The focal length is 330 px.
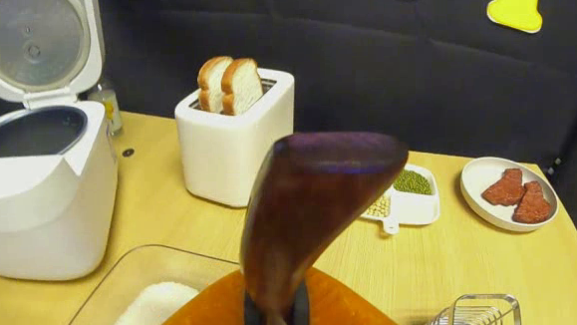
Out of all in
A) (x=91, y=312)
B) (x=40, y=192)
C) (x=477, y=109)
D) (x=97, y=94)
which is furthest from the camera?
(x=477, y=109)

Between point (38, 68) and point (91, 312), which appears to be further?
point (38, 68)

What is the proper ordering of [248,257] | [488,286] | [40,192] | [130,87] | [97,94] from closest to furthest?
[248,257] → [40,192] → [488,286] → [97,94] → [130,87]

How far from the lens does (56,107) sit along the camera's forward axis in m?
0.40

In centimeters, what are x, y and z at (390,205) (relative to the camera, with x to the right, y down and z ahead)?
(15.6, 7.8, 47.0)

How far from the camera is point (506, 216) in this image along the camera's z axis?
436 millimetres

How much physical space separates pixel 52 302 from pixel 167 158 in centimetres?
37.8

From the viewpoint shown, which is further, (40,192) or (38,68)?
(38,68)

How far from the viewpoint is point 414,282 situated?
0.36 m

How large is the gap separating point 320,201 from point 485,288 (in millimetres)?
400

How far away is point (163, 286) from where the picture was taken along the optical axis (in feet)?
0.99

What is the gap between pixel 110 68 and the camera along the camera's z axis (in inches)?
28.18

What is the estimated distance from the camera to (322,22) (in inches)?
23.91

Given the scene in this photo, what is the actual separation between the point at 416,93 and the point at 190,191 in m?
0.53

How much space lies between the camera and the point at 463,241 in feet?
1.34

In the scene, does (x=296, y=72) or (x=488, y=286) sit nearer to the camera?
(x=488, y=286)

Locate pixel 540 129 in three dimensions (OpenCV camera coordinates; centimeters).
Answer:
(68.9, -7.3, 66.3)

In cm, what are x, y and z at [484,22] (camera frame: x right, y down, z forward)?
(44.1, -32.9, 53.8)

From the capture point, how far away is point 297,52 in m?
0.66

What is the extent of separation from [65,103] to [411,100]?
27.43 inches

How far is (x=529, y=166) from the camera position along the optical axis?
0.56 metres

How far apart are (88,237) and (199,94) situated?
0.27 meters

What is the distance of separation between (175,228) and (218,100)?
0.709 feet
